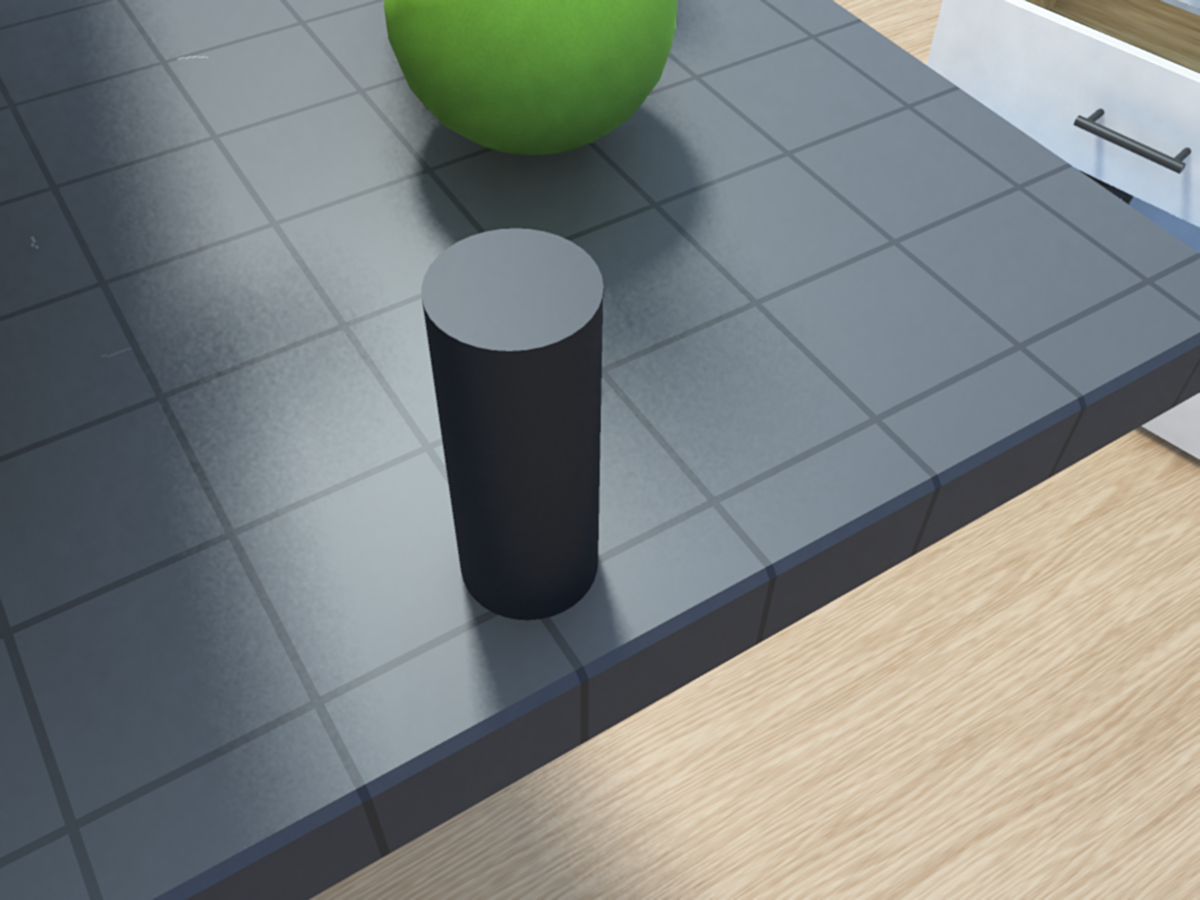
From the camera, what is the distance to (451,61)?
0.281 meters

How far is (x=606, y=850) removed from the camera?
0.908m

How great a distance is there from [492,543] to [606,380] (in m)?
0.072

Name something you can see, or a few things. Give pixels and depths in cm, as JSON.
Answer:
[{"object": "cylinder", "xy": [519, 414], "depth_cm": 18.0}]

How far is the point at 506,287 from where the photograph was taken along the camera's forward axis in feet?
0.584

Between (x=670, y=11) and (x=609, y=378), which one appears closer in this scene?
(x=609, y=378)

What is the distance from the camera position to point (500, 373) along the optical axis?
0.567 ft

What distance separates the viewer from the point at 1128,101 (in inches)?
44.74

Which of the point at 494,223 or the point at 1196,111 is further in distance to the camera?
the point at 1196,111

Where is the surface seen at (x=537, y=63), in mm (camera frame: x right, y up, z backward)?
(-15, 93, -277)

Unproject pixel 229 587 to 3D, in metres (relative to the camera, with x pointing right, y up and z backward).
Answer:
(-0.074, -0.027, -0.230)

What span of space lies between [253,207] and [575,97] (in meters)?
0.092

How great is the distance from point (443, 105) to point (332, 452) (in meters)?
0.100

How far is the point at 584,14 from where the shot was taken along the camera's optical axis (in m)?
0.274

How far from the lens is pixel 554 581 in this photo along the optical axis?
21.8cm

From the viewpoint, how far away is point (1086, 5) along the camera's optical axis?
4.593ft

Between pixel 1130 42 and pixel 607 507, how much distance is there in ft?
4.562
